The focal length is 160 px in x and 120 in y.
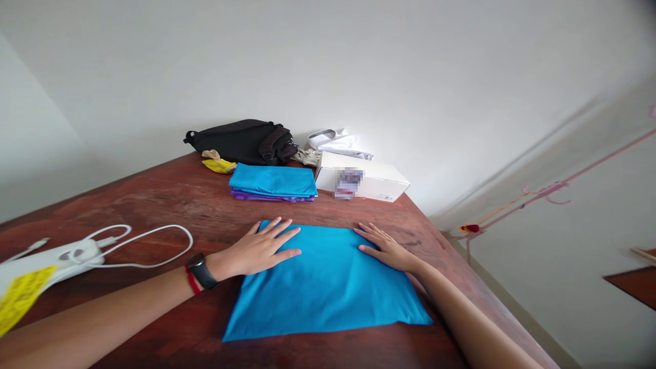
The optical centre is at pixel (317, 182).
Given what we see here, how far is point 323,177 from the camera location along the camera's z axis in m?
0.58

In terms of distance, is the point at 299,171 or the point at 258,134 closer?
the point at 299,171

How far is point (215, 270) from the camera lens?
240 mm

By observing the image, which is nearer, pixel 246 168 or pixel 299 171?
pixel 246 168

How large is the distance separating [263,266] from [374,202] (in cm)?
46.9

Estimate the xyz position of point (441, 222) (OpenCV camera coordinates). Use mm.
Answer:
(1193, 509, 1522)

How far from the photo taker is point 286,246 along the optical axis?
1.128ft

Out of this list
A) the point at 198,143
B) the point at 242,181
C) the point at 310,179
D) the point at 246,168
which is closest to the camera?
the point at 242,181

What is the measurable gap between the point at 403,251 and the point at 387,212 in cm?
23.8

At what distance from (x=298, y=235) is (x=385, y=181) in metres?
0.39

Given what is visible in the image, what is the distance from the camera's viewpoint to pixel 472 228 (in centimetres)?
121.5

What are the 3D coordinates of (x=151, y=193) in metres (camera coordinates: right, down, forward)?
(-0.454, 0.041, 0.433)

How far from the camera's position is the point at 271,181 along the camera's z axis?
470mm

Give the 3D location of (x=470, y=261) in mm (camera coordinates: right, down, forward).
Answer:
(1248, 856, 1293)

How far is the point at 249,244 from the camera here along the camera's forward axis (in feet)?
0.99

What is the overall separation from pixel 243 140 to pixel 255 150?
0.09 meters

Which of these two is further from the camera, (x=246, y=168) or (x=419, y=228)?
(x=419, y=228)

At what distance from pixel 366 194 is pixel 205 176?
1.915 feet

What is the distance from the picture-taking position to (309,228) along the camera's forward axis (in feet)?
1.36

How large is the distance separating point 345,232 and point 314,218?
0.10 metres

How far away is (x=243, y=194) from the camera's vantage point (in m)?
0.44

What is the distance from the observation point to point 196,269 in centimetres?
22.9

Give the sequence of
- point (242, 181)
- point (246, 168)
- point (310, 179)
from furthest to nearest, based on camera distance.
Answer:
point (310, 179) > point (246, 168) > point (242, 181)
